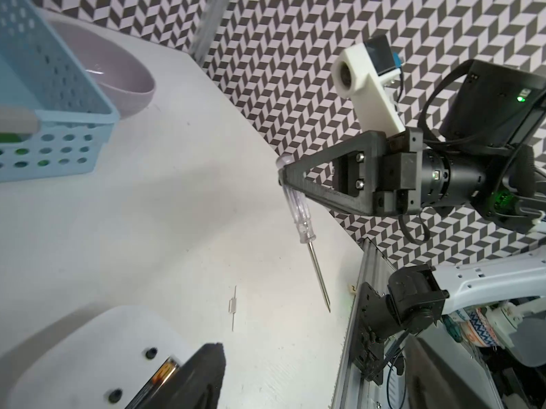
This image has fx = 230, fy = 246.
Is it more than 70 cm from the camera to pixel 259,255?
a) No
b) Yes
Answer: a
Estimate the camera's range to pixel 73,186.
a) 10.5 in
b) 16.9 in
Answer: a
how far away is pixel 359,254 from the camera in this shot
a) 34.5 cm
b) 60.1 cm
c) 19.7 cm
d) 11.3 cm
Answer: b
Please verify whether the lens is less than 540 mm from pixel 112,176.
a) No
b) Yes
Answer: b
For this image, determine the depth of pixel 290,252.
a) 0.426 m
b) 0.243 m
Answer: a
